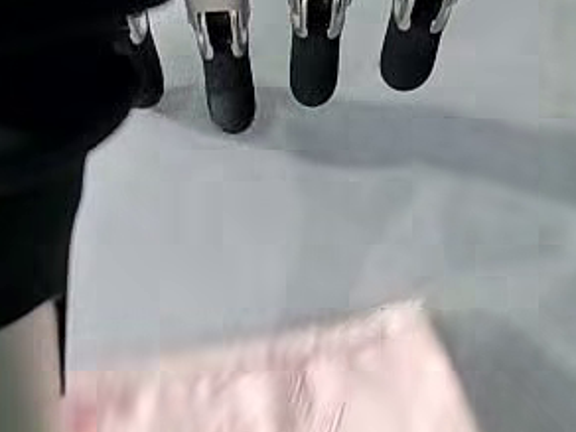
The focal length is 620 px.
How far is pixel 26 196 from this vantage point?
0.208 ft

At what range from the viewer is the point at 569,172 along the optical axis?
27.2 cm

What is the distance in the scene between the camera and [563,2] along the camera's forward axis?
0.807 ft

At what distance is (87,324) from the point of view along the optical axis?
0.677 ft

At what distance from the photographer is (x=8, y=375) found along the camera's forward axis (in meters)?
0.072

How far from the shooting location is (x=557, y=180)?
0.888ft

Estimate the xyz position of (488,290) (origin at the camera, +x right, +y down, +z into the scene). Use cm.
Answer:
(8.7, 3.3, 27.4)

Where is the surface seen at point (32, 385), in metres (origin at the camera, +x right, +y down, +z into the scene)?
(-0.032, 0.021, 0.076)

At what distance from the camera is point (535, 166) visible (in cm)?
26.4

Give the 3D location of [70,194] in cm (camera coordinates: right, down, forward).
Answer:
(-2.5, -0.2, 7.0)

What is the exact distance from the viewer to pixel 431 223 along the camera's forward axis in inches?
9.90

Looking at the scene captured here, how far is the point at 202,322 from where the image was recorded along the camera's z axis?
223mm
